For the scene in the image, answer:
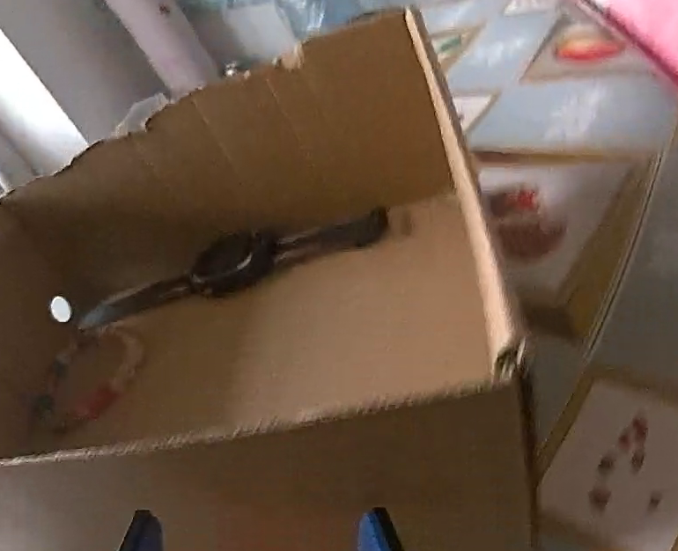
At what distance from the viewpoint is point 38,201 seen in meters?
0.297

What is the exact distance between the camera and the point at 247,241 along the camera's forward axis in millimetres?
311

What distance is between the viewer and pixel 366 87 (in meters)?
0.271

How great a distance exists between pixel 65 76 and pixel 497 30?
1.566 m

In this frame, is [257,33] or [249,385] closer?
[249,385]

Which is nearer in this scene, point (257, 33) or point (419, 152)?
point (419, 152)

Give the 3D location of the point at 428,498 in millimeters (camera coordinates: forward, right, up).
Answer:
(115, 22, -50)

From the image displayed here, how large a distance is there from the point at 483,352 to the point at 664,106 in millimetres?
204

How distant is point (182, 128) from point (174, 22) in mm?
1725

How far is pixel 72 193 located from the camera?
0.980ft

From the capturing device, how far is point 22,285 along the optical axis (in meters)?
0.294

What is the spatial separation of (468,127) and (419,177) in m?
0.084

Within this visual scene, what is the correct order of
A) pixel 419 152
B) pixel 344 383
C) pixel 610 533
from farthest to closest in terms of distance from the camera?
1. pixel 419 152
2. pixel 344 383
3. pixel 610 533

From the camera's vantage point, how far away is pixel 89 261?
1.076 ft

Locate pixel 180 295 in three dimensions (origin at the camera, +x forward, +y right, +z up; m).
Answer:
(0.325, -0.098, -0.011)

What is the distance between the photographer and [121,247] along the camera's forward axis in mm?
324

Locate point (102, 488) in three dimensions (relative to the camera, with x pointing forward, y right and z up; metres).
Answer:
(0.123, -0.062, -0.054)

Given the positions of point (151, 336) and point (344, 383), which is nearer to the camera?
point (344, 383)

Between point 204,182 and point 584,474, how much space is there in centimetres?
24.3

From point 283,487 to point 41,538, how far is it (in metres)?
0.118

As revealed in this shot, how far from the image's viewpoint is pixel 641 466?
157 mm

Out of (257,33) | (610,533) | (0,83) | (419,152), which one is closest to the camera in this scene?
(610,533)

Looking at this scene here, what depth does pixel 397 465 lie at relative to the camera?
106 mm
